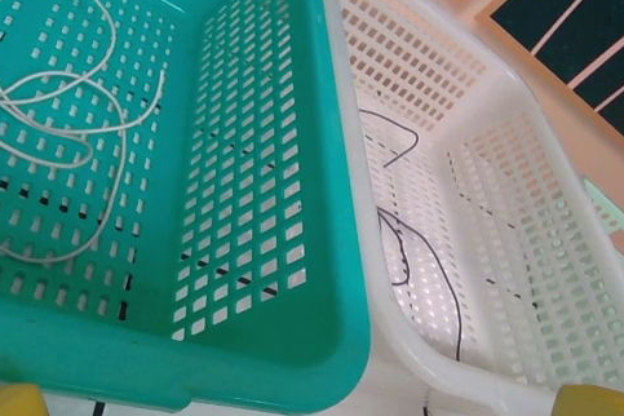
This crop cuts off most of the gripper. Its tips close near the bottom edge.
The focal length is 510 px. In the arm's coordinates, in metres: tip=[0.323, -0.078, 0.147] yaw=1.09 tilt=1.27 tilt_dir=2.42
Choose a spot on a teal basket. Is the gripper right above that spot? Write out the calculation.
Teal basket: pixel (218, 291)
Going straight down, the gripper lands: below the image
Error right in the image ≈ 0.026 m
Error up in the image ≈ 0.084 m
Image right, in the arm's axes = (cos(yaw), sin(yaw)) = (cos(1.09), sin(1.09)) = (0.462, 0.887)
Image up, in the arm's axes = (-sin(yaw), cos(yaw)) = (-0.887, 0.462)
Move = error right × image right + error up × image up = 0.026 × (0.462, 0.887) + 0.084 × (-0.887, 0.462) = (-0.062, 0.062) m
Goal = tip + move = (0.323, -0.078) + (-0.062, 0.062) = (0.261, -0.016) m
Distance to move = √((-0.062)² + 0.062²) = 0.088 m
Lined up (within 0.02 m)? 0.088 ≥ 0.02, so no
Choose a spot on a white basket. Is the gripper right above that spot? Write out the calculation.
White basket: pixel (488, 187)
Going straight down, the gripper lands: below the image
Error right in the image ≈ 0.280 m
Error up in the image ≈ 0.296 m
Image right, in the arm's axes = (cos(yaw), sin(yaw)) = (cos(1.09), sin(1.09)) = (0.462, 0.887)
Image up, in the arm's axes = (-sin(yaw), cos(yaw)) = (-0.887, 0.462)
Move = error right × image right + error up × image up = 0.280 × (0.462, 0.887) + 0.296 × (-0.887, 0.462) = (-0.133, 0.385) m
Goal = tip + move = (0.323, -0.078) + (-0.133, 0.385) = (0.190, 0.307) m
Distance to move = √((-0.133)² + 0.385²) = 0.407 m
Lined up (within 0.02 m)? 0.407 ≥ 0.02, so no
